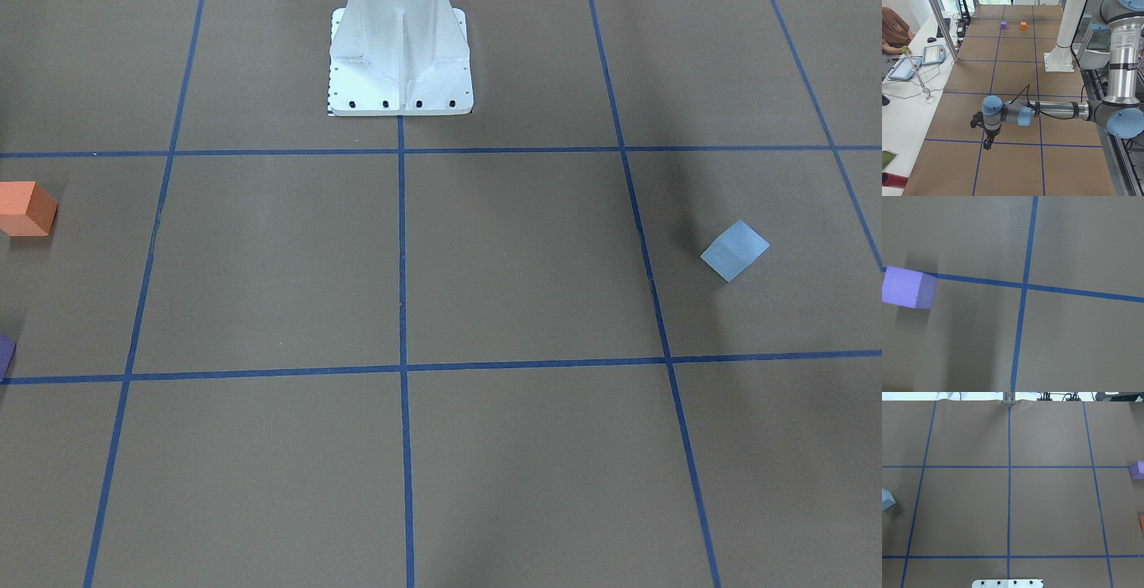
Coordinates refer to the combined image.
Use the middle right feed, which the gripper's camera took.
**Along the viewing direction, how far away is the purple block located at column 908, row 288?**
Approx. 12.0 in

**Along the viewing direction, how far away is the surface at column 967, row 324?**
Approx. 14.2 in

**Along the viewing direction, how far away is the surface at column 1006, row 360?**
Approx. 13.9 in

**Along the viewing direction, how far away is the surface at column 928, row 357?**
Approx. 14.0 in

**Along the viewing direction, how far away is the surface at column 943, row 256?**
Approx. 14.7 in

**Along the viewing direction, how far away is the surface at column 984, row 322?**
Approx. 14.2 in

